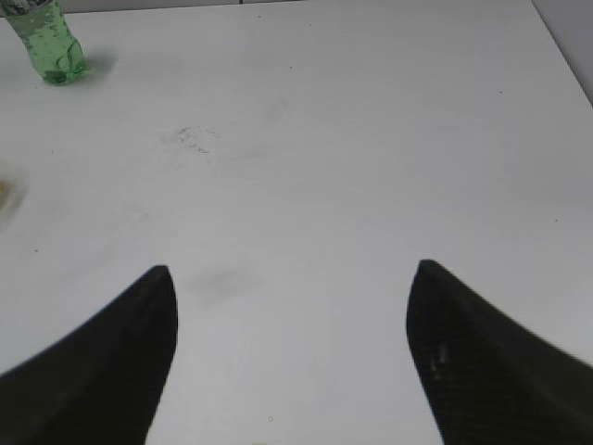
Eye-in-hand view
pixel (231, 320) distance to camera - 0.357 metres
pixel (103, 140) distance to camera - 0.495 metres
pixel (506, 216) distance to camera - 0.399 metres
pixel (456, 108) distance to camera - 0.487 metres
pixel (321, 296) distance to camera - 0.364 metres
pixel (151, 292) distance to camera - 0.100 metres
